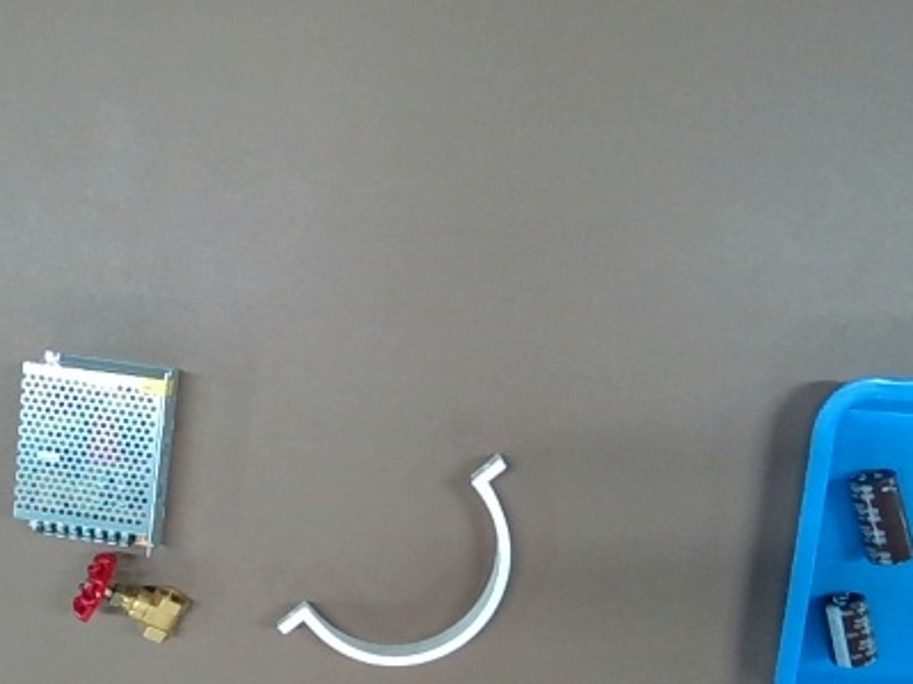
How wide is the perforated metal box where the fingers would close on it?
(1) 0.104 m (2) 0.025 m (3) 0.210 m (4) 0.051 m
1
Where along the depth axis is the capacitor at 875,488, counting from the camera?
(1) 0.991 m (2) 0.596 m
2
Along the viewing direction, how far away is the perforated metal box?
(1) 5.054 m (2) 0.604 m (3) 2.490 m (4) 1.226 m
2
